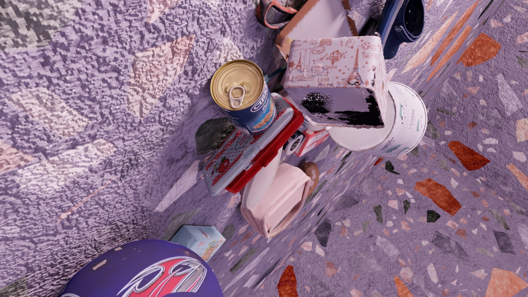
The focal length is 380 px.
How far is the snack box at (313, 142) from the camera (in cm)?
106.0
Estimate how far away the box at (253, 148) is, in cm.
65.4
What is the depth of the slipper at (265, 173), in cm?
77.2
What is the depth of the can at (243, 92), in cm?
55.8
